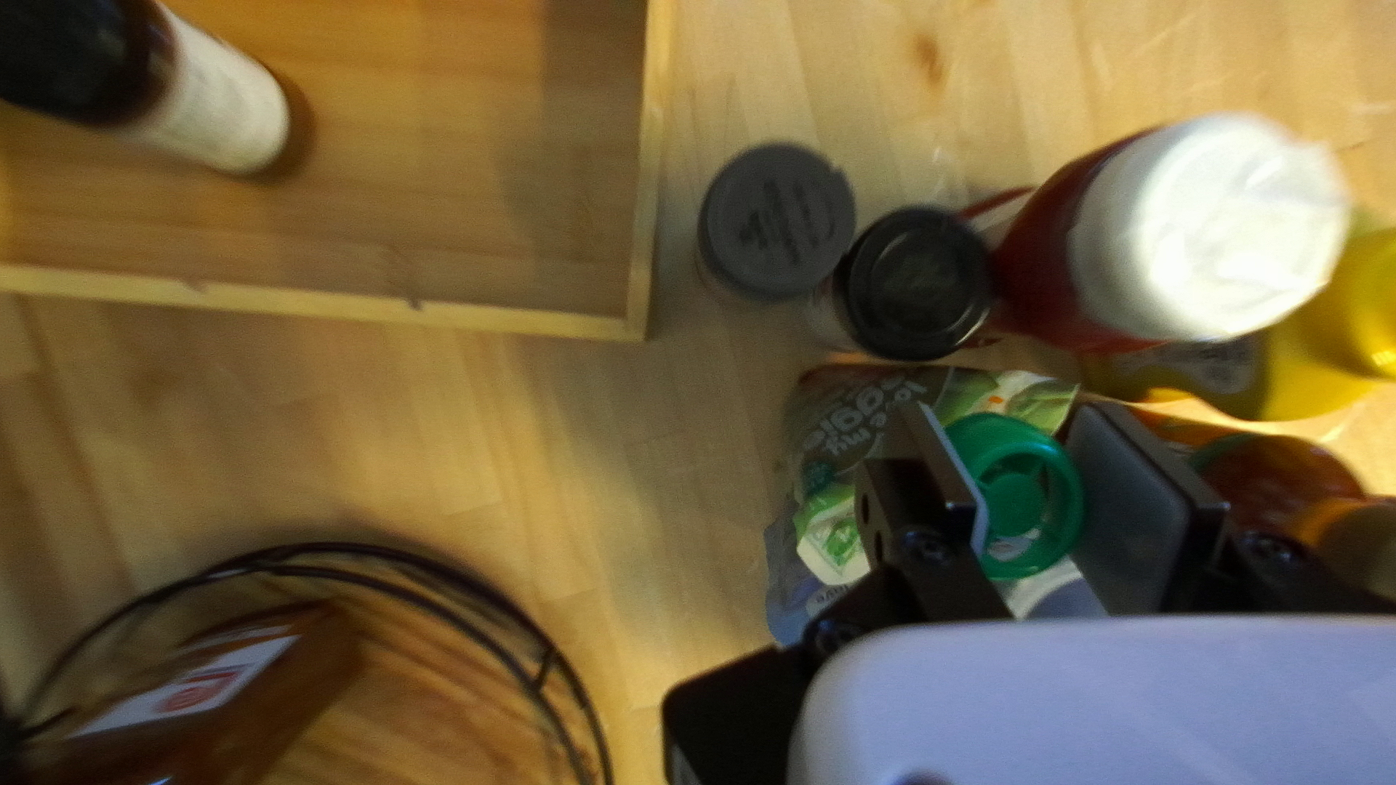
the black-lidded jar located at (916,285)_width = 1.7 inches
